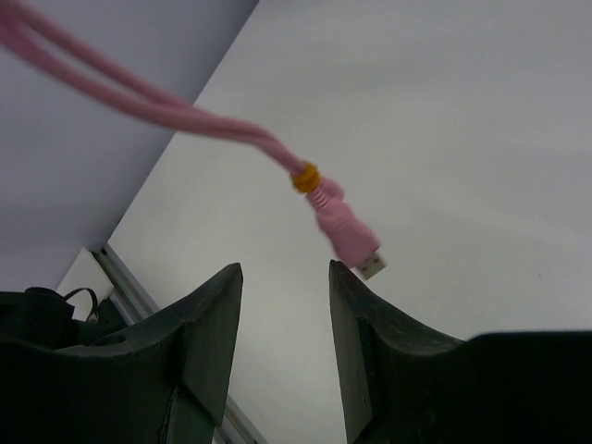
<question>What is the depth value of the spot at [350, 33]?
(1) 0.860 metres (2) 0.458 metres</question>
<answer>2</answer>
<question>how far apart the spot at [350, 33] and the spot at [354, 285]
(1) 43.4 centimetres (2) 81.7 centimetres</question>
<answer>1</answer>
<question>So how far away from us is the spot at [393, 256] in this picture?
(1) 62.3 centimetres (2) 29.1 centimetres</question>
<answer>2</answer>
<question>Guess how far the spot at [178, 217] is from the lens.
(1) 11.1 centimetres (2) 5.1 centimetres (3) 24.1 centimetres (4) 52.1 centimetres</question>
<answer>4</answer>
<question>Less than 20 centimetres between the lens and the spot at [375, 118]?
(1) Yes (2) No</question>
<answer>2</answer>
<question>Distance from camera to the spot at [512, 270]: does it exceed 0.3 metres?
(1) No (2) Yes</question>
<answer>1</answer>
